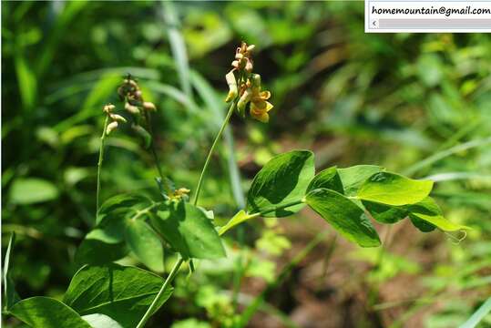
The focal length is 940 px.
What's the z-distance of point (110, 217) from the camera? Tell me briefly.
Approximately 19.8 inches.

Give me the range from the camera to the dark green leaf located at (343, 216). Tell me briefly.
19.9 inches.

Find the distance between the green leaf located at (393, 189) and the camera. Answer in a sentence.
It's about 19.8 inches away.

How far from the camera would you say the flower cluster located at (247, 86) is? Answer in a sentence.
Its depth is about 19.7 inches.

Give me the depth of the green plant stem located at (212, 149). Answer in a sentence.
The depth is 19.7 inches.

